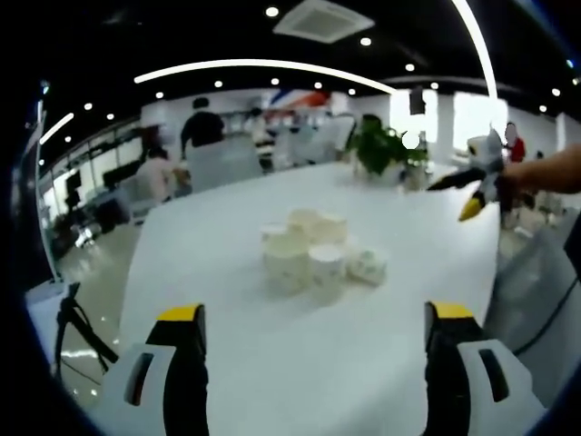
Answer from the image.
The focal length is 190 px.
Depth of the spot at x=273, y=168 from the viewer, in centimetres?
271.0 centimeters

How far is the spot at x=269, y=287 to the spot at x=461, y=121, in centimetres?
554.4 centimeters

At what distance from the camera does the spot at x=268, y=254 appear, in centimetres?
28.6 centimeters

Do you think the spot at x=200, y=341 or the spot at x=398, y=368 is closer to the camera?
The spot at x=200, y=341

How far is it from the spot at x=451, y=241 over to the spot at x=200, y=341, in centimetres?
55.1 centimeters

